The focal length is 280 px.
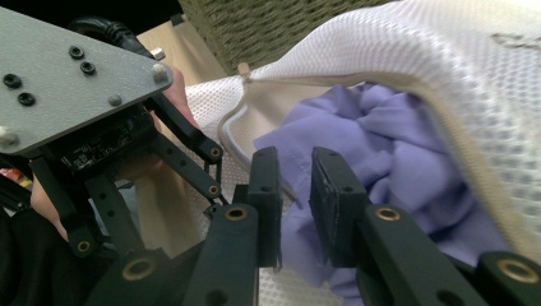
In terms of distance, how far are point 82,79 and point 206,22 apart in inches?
8.33

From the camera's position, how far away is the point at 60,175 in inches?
5.38

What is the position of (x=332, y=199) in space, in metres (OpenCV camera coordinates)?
(0.017, 0.013, 0.077)

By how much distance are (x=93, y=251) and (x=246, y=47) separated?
23.8 centimetres

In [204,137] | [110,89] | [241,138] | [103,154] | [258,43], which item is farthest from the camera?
[258,43]

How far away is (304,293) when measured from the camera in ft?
0.495

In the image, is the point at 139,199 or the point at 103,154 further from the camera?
the point at 139,199

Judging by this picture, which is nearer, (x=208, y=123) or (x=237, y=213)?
(x=237, y=213)

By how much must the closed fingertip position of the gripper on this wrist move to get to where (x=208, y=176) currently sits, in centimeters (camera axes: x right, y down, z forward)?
(-4.5, 0.7, 5.0)

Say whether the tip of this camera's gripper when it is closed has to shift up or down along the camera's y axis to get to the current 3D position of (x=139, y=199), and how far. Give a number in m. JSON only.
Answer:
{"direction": "down", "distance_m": 0.034}

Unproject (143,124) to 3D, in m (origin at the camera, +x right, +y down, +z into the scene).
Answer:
(-0.069, -0.016, 0.152)

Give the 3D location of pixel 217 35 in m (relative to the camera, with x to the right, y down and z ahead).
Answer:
(-0.053, -0.119, 0.280)

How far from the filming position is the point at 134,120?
14.9 centimetres

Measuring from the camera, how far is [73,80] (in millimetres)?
96

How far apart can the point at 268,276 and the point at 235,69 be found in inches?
8.76

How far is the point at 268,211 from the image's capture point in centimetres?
7.5

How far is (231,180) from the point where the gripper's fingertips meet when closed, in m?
0.103

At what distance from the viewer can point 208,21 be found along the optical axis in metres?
0.271

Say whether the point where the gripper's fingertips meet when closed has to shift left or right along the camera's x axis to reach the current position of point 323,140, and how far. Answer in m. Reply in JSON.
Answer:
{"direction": "right", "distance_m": 0.022}

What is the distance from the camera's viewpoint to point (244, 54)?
301 millimetres

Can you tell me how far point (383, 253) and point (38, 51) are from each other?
12.3 centimetres

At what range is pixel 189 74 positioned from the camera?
351 mm

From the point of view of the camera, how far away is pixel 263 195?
7.6 centimetres

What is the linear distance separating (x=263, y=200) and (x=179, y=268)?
0.028 metres

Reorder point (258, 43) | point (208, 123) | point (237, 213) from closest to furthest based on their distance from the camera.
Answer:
point (237, 213) → point (208, 123) → point (258, 43)

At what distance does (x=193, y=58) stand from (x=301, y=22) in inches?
6.20

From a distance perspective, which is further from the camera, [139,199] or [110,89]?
[139,199]
